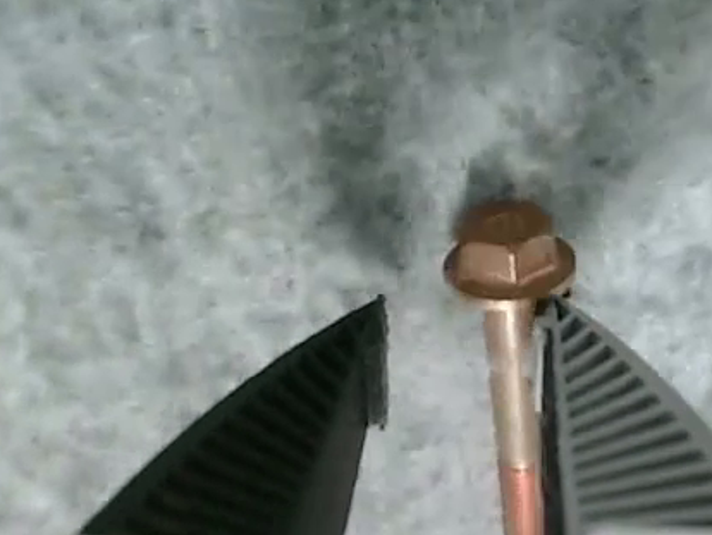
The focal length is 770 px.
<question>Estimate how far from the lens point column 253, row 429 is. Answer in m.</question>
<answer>0.103 m.</answer>
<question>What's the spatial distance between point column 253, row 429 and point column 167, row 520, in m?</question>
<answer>0.018 m.</answer>
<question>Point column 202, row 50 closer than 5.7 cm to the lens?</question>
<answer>No.</answer>
